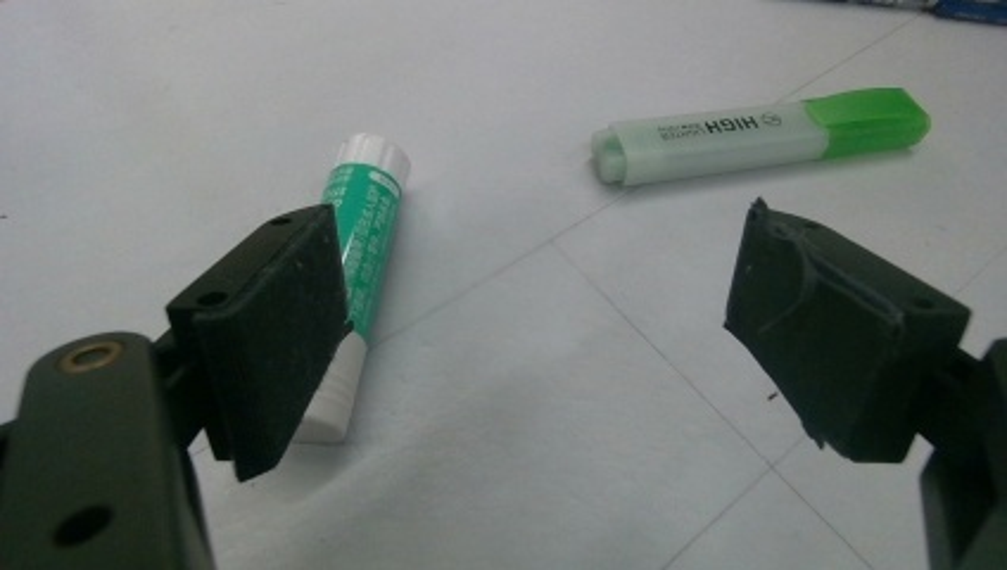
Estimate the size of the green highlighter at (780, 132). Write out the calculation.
Physical size: about 12.1 cm
Endpoints: (595, 157), (925, 114)
Size in the image = sqrt((925 - 595)^2 + (157 - 114)^2) = 333 px
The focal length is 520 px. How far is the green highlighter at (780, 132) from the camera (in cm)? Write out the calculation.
Distance = focal length * physical size / size in the image = 520 * 12.1 / 333 = 18.9 cm
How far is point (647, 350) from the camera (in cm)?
15.3
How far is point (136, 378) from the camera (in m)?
0.063
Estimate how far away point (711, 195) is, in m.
0.184
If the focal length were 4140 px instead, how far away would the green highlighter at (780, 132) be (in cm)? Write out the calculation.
Distance = focal length * physical size / size in the image = 4140 * 12.1 / 333 = 150.4 cm
